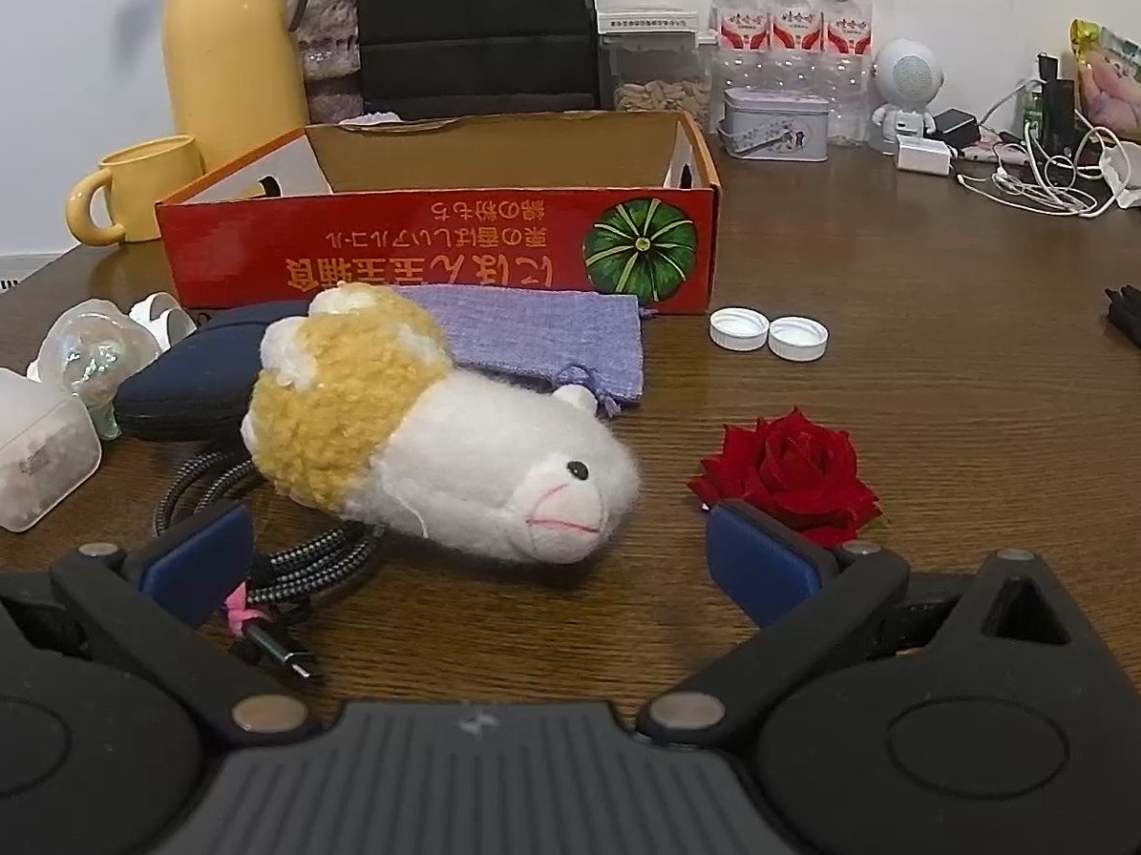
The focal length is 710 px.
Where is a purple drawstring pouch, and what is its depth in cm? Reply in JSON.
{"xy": [523, 333], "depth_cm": 32.6}
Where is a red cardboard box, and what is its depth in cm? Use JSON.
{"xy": [556, 199], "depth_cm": 35.3}
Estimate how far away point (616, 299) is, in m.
0.358
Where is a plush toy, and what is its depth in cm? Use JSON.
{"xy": [365, 424], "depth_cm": 19.1}
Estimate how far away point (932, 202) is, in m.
0.531
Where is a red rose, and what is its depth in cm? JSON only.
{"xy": [789, 467], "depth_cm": 20.7}
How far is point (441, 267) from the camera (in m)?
0.385
